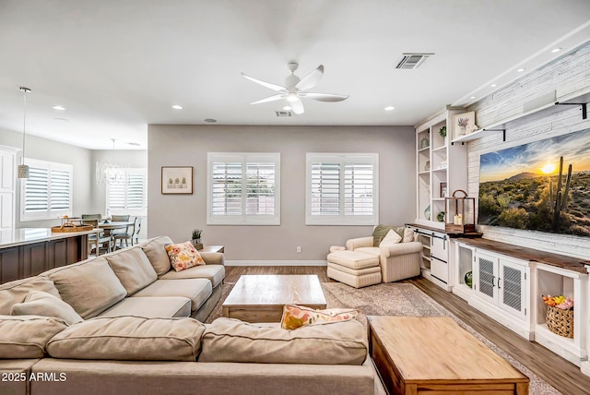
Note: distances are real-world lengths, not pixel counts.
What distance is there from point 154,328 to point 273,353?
1.68 ft

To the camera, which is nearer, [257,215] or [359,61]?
[359,61]

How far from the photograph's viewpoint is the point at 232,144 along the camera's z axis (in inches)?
225

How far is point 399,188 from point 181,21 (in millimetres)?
4762

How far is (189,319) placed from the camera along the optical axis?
125 centimetres

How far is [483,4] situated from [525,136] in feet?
6.20

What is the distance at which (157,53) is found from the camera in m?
2.90

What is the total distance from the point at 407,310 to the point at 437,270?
1.36 meters

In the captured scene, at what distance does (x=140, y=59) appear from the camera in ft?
9.89

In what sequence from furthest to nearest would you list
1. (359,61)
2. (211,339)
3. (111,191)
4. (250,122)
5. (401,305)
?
(111,191)
(250,122)
(401,305)
(359,61)
(211,339)

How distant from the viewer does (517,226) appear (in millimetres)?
3307

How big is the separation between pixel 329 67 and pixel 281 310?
8.74 feet

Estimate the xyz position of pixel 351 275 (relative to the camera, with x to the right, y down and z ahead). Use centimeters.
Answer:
(88, 121, 433)

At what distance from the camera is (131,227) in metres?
7.81

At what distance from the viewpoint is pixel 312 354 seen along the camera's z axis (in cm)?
108

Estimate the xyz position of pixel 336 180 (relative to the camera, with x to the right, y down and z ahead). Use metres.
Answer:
(0.86, -0.35, 5.68)

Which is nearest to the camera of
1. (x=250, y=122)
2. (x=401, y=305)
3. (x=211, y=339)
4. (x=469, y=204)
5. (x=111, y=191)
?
(x=211, y=339)

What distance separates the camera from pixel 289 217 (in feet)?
18.7

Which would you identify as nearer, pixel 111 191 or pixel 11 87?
pixel 11 87

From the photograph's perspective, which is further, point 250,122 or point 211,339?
point 250,122

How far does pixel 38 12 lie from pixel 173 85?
152 centimetres

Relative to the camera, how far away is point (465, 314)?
3.38 m

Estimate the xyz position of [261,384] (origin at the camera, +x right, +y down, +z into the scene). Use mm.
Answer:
(-124, 687, 1023)
